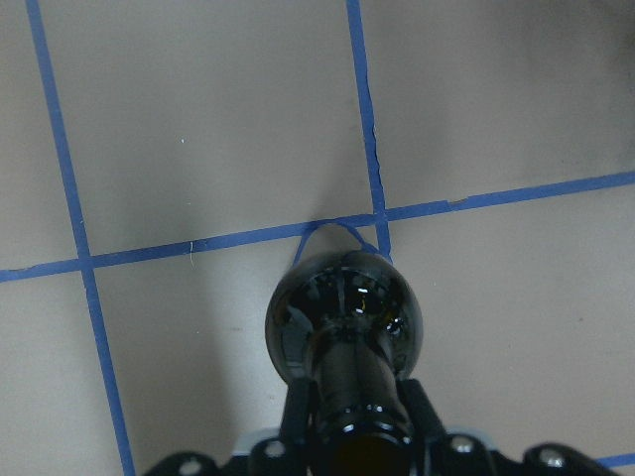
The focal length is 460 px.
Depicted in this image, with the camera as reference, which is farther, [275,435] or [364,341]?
[364,341]

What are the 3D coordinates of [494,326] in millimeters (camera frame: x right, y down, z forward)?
(141, 76, 378)

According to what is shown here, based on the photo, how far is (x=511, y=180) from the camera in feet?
1.197

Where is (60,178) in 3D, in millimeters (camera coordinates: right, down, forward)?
(-209, -44, 363)

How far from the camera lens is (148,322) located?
377mm

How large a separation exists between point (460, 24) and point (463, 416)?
31.7cm

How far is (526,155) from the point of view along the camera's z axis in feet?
1.189

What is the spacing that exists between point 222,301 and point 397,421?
0.272 m

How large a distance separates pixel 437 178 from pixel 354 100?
0.090m

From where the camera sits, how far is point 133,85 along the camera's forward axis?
0.355 metres

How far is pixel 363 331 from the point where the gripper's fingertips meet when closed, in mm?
29

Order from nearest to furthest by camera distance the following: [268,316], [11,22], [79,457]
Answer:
[268,316], [11,22], [79,457]

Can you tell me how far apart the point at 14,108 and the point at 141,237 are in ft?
0.458

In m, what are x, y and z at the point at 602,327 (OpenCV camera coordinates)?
(0.232, 0.077, 0.379)

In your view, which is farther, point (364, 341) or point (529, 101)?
point (529, 101)

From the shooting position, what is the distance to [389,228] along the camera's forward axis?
14.52 inches

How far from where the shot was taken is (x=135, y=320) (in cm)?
37.6

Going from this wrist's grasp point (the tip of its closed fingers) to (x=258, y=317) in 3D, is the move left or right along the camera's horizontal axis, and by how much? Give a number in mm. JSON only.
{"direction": "left", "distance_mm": 64}

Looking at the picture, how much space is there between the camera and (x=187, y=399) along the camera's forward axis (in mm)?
384

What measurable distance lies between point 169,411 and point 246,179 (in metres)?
0.205

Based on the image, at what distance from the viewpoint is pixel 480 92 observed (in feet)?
1.171

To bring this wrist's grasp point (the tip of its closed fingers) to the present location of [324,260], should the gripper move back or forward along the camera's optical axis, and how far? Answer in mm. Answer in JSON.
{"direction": "forward", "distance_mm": 49}

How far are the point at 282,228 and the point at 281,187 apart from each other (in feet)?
0.107

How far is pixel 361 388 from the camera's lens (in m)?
0.134

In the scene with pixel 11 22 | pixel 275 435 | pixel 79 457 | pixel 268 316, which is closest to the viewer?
pixel 275 435

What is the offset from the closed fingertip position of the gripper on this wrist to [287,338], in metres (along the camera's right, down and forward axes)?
(-0.026, -0.015, 0.038)

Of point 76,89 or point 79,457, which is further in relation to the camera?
point 79,457
